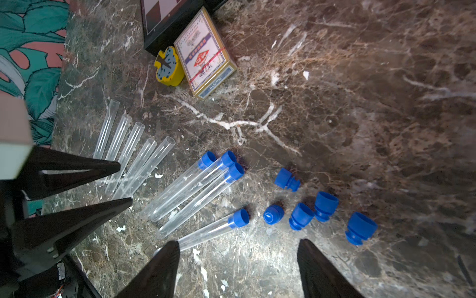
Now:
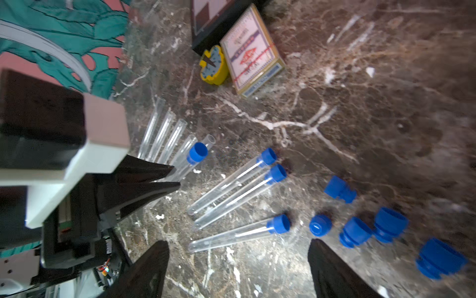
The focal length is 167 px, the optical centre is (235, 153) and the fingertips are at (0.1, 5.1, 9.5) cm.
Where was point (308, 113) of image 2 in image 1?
[259, 112]
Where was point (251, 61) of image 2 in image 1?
[204, 64]
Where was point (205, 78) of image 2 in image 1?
[160, 80]
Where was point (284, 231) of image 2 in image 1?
[244, 224]
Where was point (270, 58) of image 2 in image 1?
[222, 61]
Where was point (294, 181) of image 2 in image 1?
[250, 177]
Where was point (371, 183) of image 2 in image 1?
[311, 172]
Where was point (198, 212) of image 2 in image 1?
[162, 218]
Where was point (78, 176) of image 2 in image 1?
out of view
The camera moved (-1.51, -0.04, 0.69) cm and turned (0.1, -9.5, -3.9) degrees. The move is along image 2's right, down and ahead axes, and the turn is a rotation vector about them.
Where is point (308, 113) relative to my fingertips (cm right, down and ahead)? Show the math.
In image 1: (259, 112)
Lens distortion: small
Corrected for the turn = (259, 112) rotated by (-0.1, 9.5, 3.9) degrees = (291, 113)
Parallax in x = 291 − 308 = -17 px
Pixels from centre = 291 − 235 = 56 px
Depth = (focal length × move right − pixels from centre × move ahead) / parallax = (167 × (-1.51) − 56 × 0.69) / (-17) = (-252.17 − 38.64) / (-17) = -290.81 / (-17) = 17.1 cm
Right of the camera ≈ 7.5 cm
Down from the camera ≈ -3.8 cm
From the fingertips = (right, down, depth) − fingertips = (7.5, -3.8, 17.1) − (0.1, 5.1, 9.5) = (7.4, -8.9, 7.6) cm
Would the fingertips close on that exact spot? no
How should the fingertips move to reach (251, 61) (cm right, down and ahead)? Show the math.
In image 1: (204, 64)
Lens distortion: small, but non-square pixels can throw off triangulation
Depth by eye ≈ 19.5 cm
Right of the camera ≈ 1.8 cm
Down from the camera ≈ -9.9 cm
From the fingertips = (right, down, depth) − fingertips = (1.8, -9.9, 19.5) − (0.1, 5.1, 9.5) = (1.7, -15.0, 10.0) cm
Would the fingertips close on that exact spot? no
